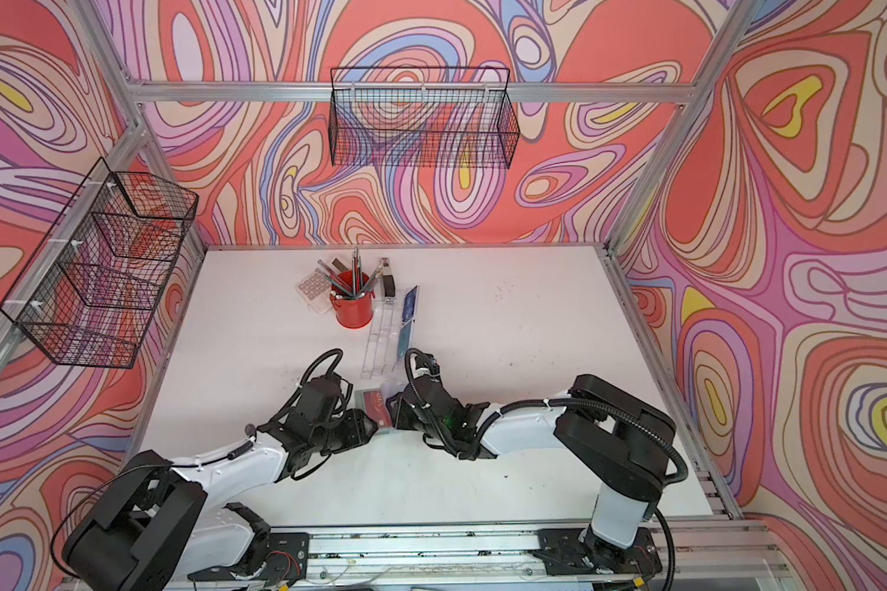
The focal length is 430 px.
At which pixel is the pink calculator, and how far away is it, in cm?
(315, 288), 112.2 cm
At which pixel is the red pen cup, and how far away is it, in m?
(353, 302), 1.028 m
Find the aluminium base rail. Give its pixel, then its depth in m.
(622, 571), 0.662 m
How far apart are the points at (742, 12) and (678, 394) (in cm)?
78.6
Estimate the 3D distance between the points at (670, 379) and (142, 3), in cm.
138.0
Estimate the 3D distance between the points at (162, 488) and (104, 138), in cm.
73.3
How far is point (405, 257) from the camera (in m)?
1.224
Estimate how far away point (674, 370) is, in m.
1.030
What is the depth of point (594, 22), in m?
0.852
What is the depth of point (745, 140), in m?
0.817
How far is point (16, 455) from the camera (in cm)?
65.0
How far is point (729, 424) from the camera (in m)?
0.854
